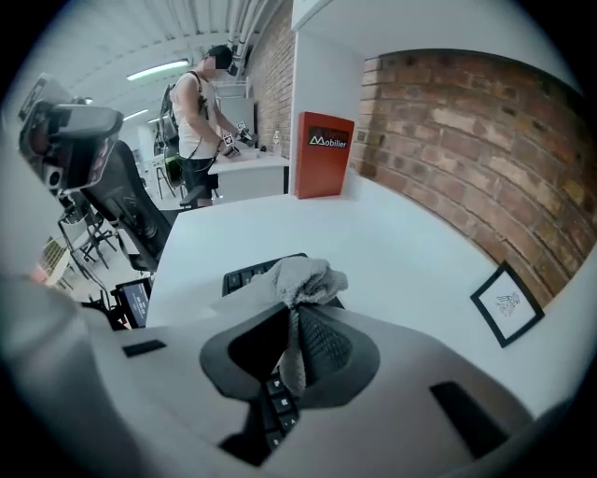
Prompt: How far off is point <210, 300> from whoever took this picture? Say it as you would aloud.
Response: eighteen centimetres

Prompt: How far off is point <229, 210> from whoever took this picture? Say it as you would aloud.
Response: thirty-eight centimetres

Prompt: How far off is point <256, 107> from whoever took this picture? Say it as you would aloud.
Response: one hundred sixty-seven centimetres

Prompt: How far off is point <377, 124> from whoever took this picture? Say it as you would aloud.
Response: thirty-nine centimetres

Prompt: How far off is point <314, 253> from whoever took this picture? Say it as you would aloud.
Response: twenty-seven centimetres

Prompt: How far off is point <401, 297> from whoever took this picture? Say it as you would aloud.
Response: twenty centimetres

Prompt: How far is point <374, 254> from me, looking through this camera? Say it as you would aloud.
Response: twenty-seven centimetres

